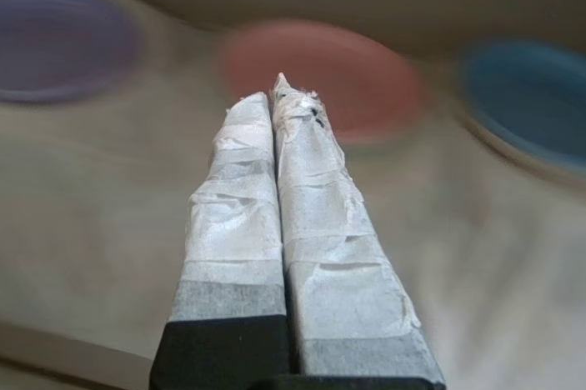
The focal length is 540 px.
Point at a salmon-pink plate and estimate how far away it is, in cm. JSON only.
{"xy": [334, 63], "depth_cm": 56.9}
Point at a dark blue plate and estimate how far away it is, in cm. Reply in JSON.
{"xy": [553, 101], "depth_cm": 53.2}
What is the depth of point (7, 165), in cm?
48.0
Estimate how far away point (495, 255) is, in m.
0.43
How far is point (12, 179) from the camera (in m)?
0.49
